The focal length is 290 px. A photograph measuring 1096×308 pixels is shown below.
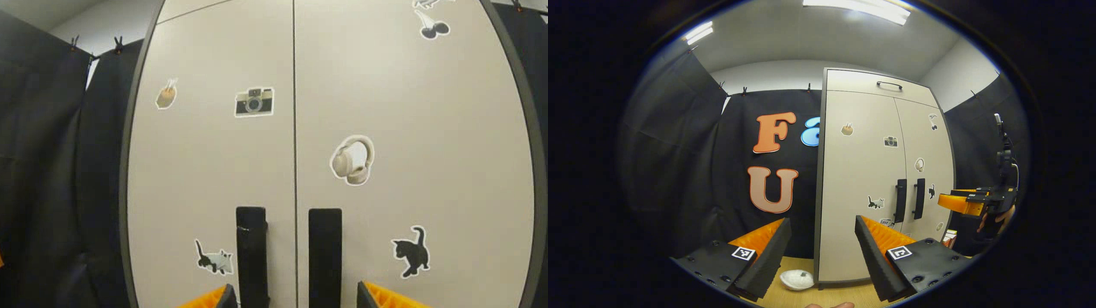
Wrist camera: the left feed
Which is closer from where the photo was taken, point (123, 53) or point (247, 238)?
point (247, 238)

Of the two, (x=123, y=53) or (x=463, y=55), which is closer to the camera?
(x=463, y=55)

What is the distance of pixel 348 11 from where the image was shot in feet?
0.98

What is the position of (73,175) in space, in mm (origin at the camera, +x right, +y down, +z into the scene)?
(-669, 75, 755)

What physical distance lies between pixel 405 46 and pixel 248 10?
21.6 cm

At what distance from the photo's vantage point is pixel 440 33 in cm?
25.6

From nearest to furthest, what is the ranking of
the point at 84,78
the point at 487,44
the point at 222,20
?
the point at 487,44 < the point at 222,20 < the point at 84,78

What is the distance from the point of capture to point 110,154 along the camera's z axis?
2.831ft

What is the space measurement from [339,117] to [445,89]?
0.402 ft

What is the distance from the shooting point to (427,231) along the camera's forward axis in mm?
229

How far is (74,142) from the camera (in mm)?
795

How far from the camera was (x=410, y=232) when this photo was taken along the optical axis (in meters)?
0.23

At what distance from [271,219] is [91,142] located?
868mm

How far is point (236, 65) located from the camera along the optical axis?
0.32 m

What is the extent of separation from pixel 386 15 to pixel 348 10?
0.05m

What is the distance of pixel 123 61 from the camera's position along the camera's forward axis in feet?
3.31

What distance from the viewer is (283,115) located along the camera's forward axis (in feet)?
0.98

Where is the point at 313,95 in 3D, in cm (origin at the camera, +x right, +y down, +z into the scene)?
(4.1, -7.1, 29.2)

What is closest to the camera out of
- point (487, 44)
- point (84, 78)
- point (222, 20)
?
point (487, 44)

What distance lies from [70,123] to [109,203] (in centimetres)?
36.8

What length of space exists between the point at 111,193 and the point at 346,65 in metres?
0.84

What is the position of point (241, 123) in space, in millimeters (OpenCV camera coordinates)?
(-36, -38, 305)
